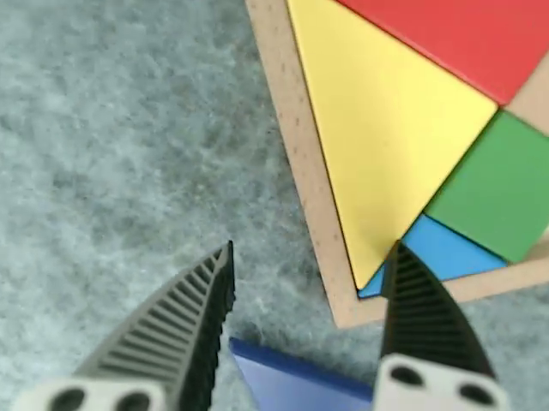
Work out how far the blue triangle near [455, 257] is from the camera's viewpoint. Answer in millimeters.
121 mm
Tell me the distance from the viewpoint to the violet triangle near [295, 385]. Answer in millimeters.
135 mm
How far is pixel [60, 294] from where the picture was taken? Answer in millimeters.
134 mm
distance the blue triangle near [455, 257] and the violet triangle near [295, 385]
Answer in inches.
2.7 in
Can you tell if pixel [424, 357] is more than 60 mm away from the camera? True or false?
true
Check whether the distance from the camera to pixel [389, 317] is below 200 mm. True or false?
true
